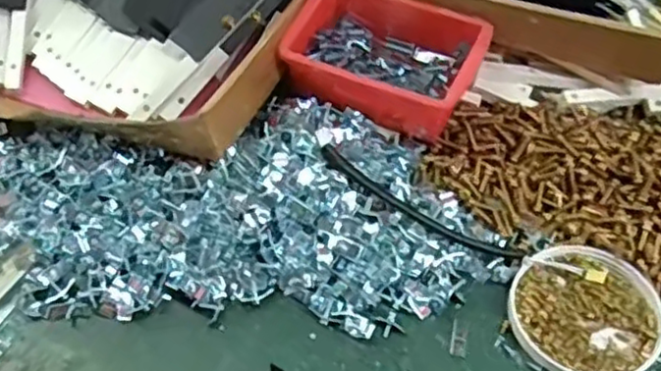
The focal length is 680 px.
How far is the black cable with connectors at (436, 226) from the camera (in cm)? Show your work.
Edges: (322, 157), (603, 285)
Real size ≈ 21.6 cm
Apparent size = √((603 - 322)² + (285 - 157)²) = 309 px
Depth = focal length · real size / apparent size = 680 · 21.6 / 309 = 47.5 cm
